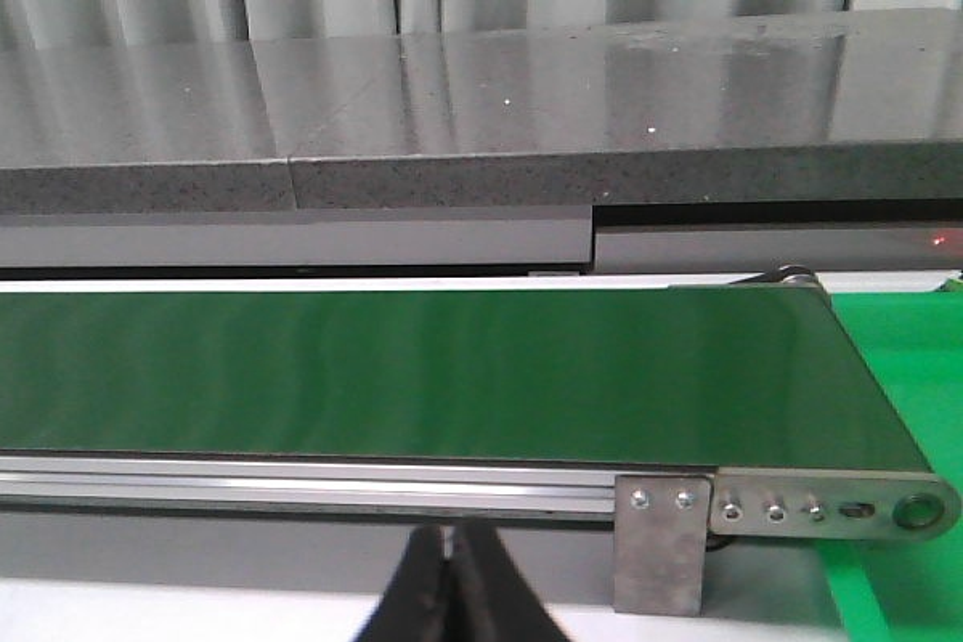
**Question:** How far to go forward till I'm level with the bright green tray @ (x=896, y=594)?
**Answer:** about 162 millimeters

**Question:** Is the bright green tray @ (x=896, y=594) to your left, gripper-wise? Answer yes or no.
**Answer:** no

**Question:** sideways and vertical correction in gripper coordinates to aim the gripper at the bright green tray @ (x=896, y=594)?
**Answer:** right by 176 millimeters and down by 123 millimeters

